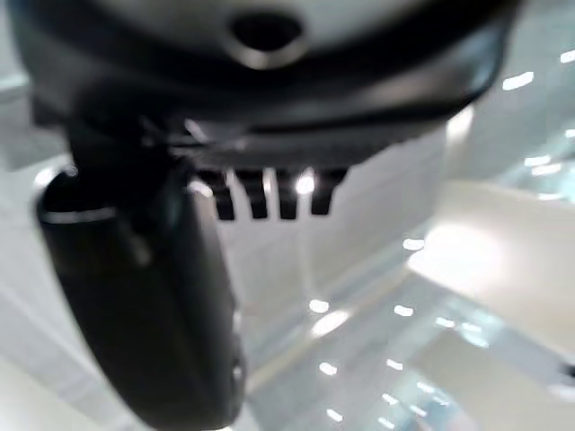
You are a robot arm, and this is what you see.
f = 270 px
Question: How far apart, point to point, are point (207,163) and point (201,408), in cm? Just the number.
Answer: 7.2

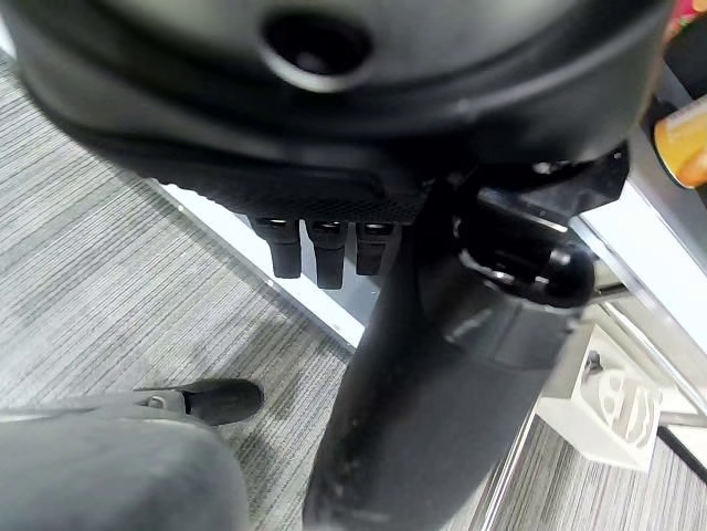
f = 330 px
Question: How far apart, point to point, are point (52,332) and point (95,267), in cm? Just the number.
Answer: 11.0

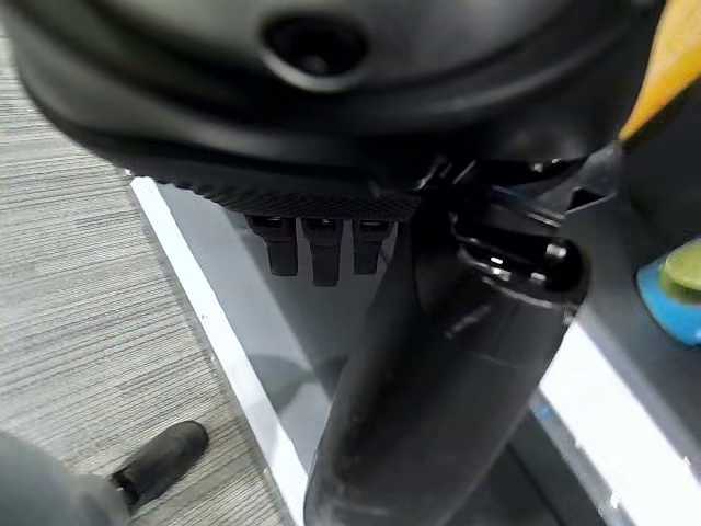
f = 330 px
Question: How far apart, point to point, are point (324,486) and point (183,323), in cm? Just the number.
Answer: 58.4

